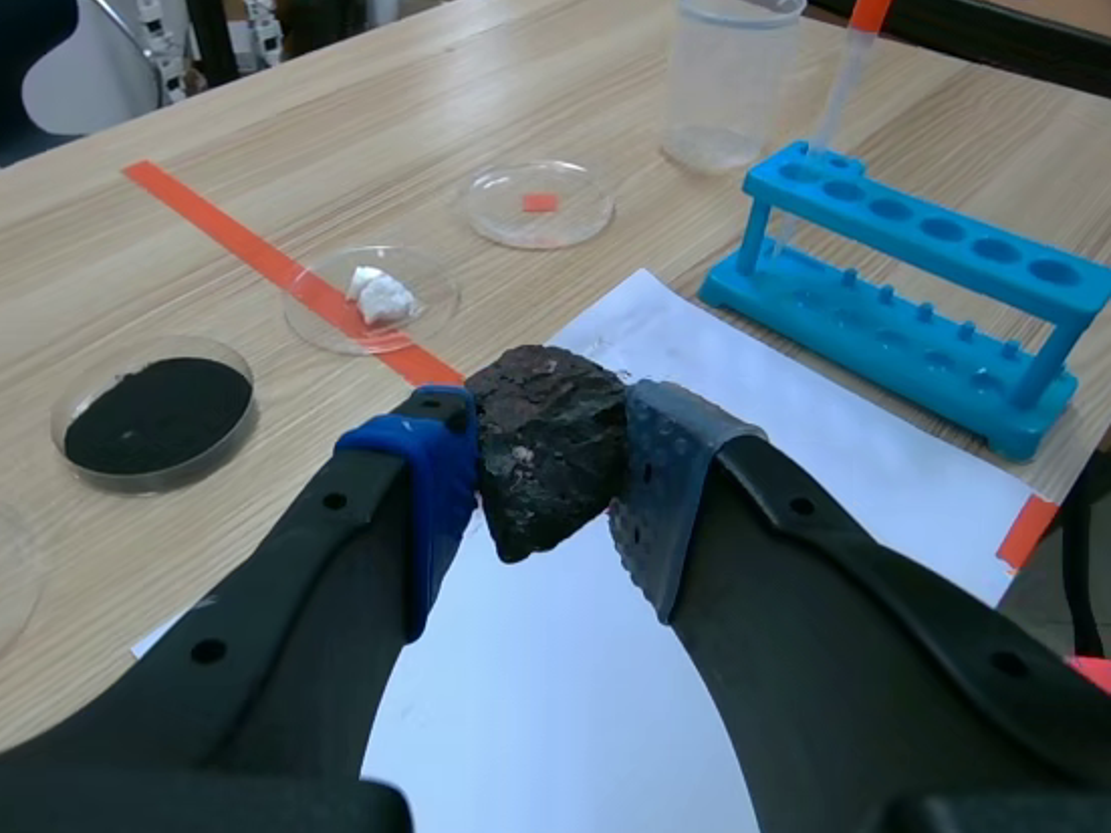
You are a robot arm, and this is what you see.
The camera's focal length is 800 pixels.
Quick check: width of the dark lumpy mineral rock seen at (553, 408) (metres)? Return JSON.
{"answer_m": 0.024}
